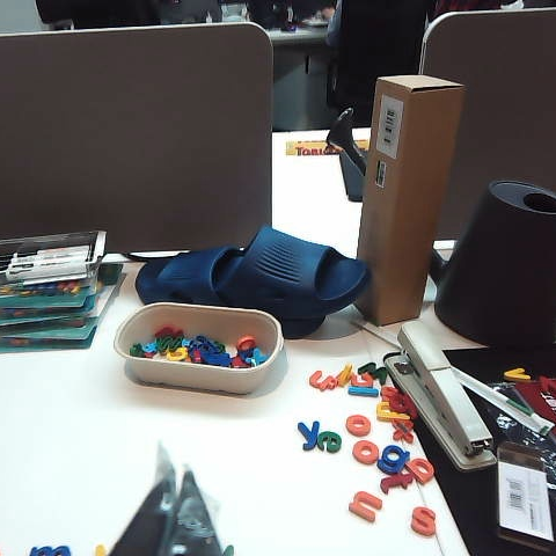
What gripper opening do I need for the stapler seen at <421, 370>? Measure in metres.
Approx. 0.052 metres.
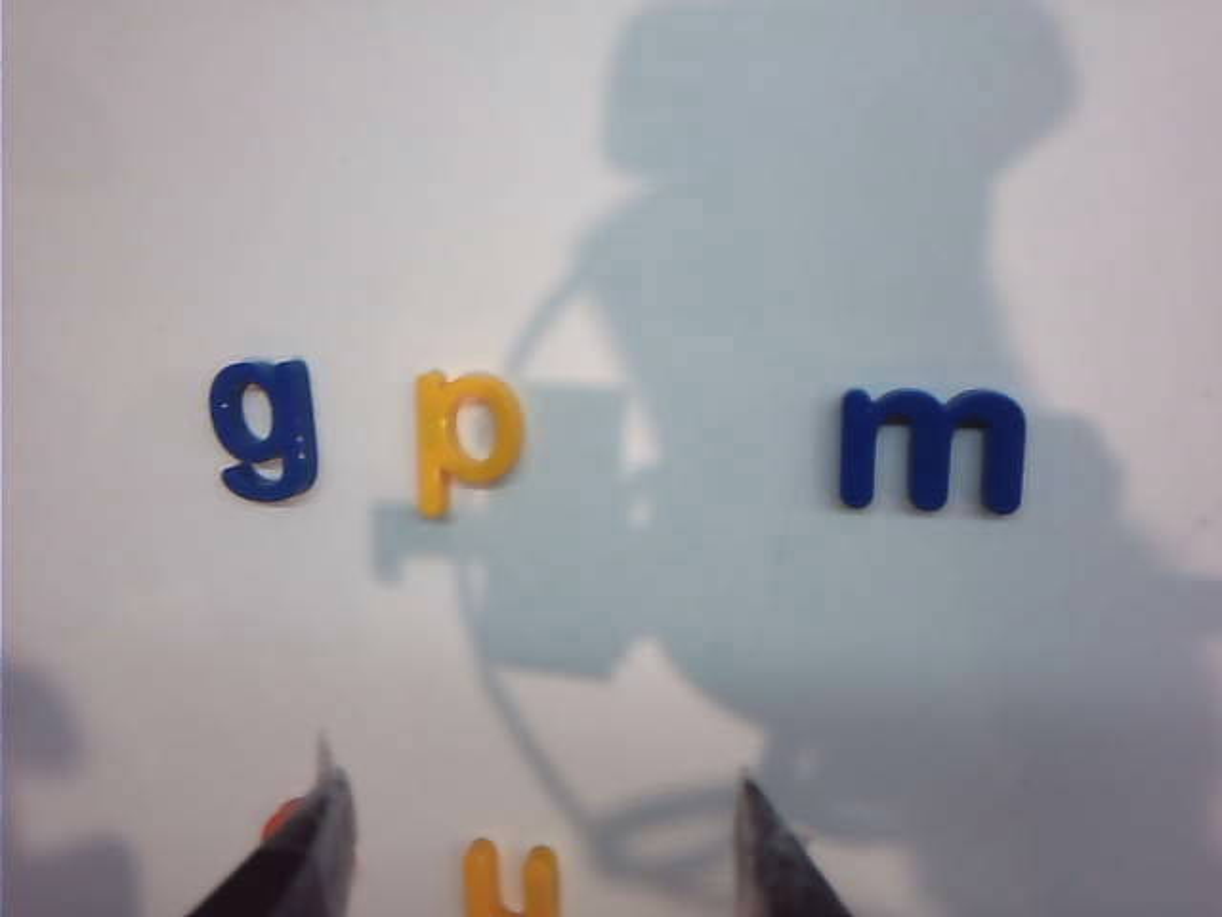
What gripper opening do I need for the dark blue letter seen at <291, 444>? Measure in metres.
Approx. 0.023 metres.
